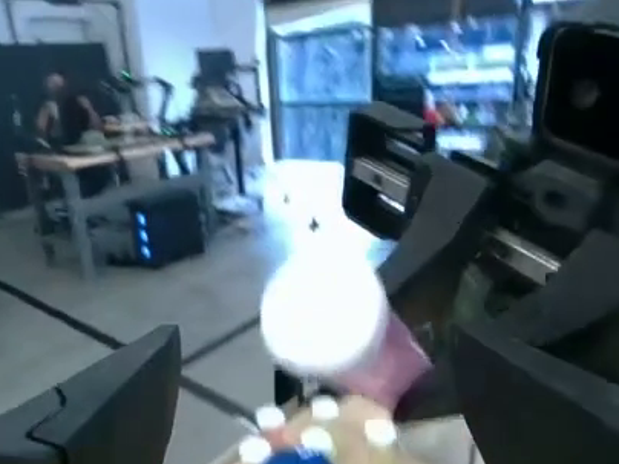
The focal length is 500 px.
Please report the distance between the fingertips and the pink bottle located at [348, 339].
0.009 meters
